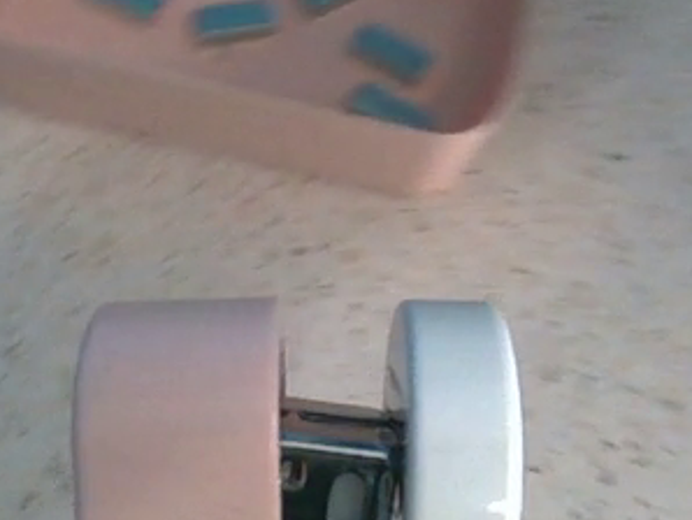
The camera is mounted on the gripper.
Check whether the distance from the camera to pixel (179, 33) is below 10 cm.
no
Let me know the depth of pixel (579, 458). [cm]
26 cm or so.
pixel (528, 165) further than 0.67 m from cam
no
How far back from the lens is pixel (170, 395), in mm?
Pixel (170, 395) sits about 65 mm away.
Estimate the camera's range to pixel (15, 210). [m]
0.28 m or so.
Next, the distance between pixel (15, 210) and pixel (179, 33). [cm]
My estimate is 9 cm.
